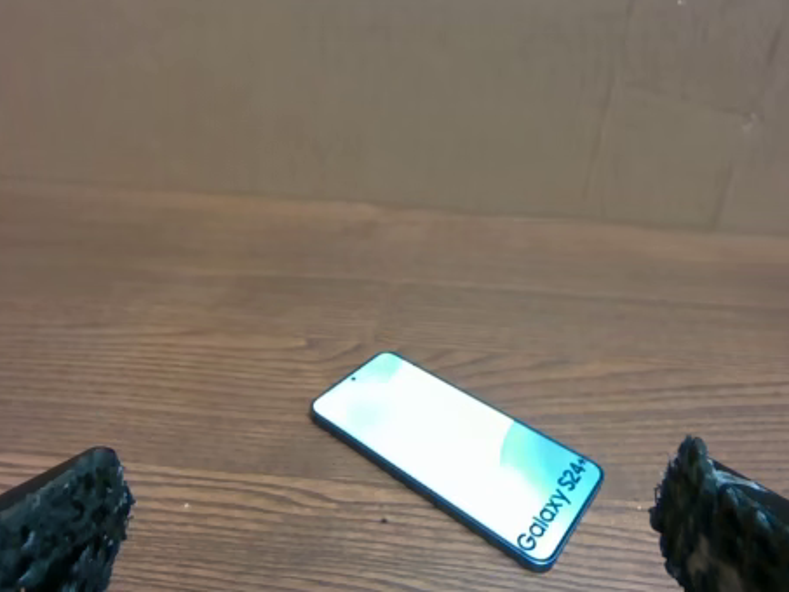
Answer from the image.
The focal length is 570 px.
Input: fingertips to the phone, forward component along the approach axis only in inches?
Output: 5.9
Input: Before grasping the phone, does the gripper need to go left?
Output: No.
